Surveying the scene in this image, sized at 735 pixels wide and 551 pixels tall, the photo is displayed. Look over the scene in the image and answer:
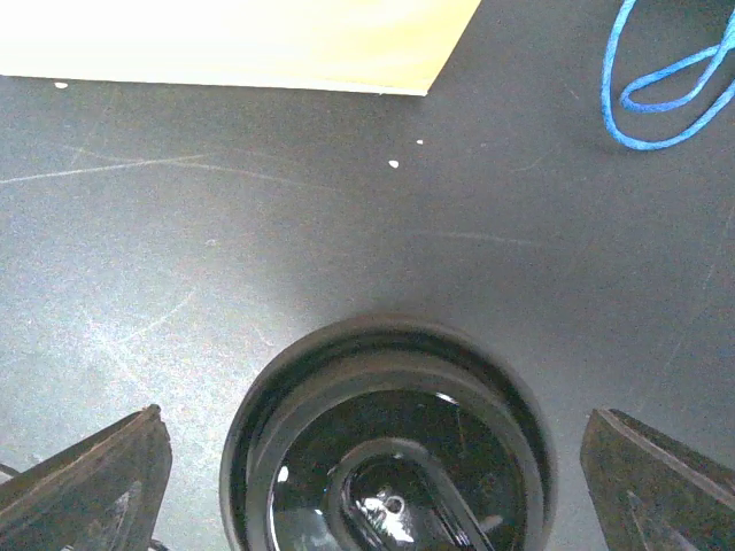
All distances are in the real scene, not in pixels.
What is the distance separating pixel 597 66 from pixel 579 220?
8.2 cm

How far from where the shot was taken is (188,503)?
0.222 m

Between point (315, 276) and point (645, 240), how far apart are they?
17.3 cm

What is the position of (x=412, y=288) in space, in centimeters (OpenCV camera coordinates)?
(2.5, 0.6, 22.8)

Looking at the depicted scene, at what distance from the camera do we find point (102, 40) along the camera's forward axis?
0.178 m

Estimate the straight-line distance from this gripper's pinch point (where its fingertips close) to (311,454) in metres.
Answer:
0.018

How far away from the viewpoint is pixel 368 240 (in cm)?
22.7

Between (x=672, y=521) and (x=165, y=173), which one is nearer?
(x=672, y=521)

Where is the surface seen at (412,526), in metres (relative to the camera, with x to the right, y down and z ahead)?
(0.012, 0.058, 0.104)

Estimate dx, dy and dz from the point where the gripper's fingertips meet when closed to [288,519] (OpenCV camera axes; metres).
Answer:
(-0.020, 0.022, 0.007)

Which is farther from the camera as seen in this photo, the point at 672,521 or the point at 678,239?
the point at 678,239

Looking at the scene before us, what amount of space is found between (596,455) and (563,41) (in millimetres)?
221

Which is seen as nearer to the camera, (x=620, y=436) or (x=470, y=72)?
(x=620, y=436)

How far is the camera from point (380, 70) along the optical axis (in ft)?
0.628

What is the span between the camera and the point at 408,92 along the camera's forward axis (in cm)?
22.3

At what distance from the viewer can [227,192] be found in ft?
0.735

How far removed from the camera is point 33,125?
0.220 metres

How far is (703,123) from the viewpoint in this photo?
232 mm

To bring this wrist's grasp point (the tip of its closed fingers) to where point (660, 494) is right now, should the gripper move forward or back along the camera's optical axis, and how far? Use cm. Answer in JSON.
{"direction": "back", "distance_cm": 2.6}

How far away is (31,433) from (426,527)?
0.213m

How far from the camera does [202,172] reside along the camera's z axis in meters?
0.224

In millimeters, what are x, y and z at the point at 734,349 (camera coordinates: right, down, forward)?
(196, 38, 234)

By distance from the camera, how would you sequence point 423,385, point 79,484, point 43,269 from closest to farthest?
point 79,484 → point 423,385 → point 43,269

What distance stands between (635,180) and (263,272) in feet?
0.650

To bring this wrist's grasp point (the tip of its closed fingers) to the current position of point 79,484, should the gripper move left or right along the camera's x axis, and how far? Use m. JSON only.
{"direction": "left", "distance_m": 0.046}

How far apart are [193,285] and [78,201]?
7.1 centimetres

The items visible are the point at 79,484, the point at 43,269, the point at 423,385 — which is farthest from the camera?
the point at 43,269
